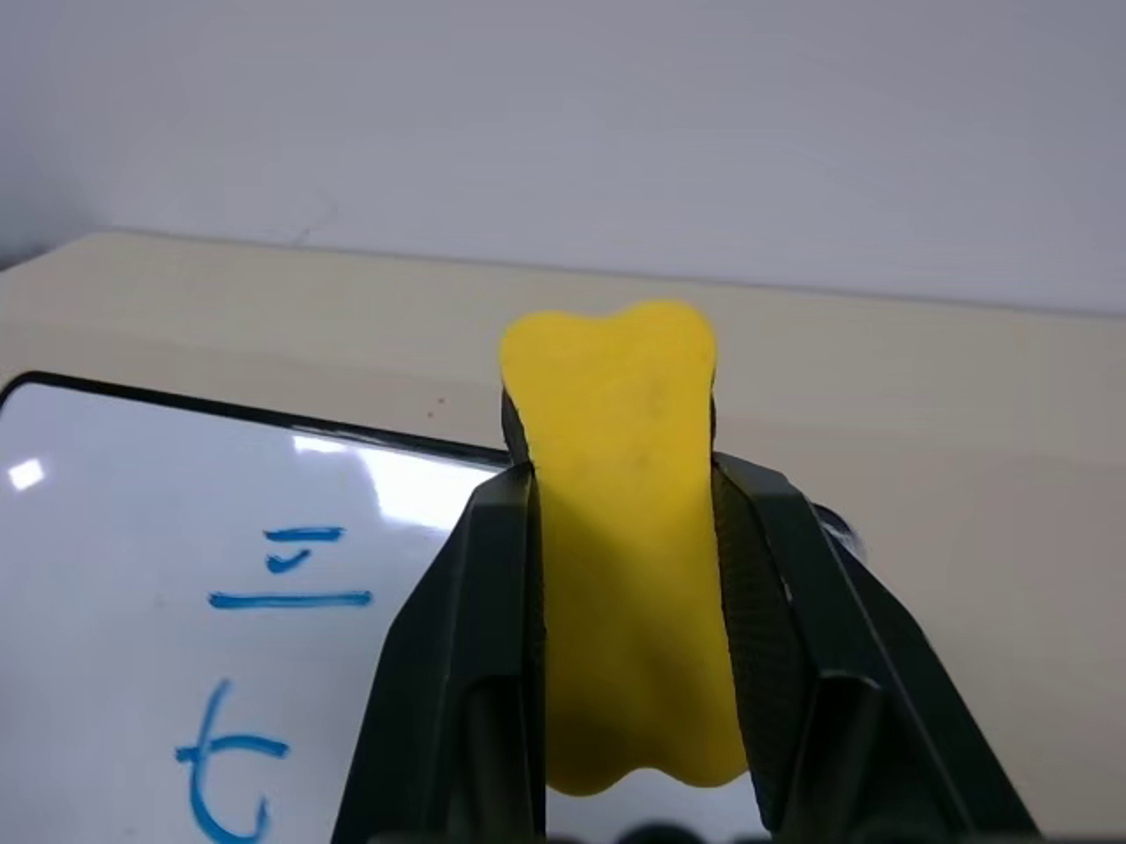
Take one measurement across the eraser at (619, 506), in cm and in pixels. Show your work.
Real span ≈ 6.0 cm
Endpoints: (605, 317), (639, 766)
Span in the image = √((639 - 605)² + (766 - 317)²) = 450 px
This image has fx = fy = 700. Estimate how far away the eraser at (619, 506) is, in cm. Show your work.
Depth = focal length × real span / span in the image = 700 × 6.0 / 450 = 9.3 cm
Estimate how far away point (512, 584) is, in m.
0.068
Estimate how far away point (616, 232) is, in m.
0.478
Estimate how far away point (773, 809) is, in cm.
7.1
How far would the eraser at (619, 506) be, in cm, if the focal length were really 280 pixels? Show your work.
Depth = focal length × real span / span in the image = 280 × 6.0 / 450 = 3.7 cm
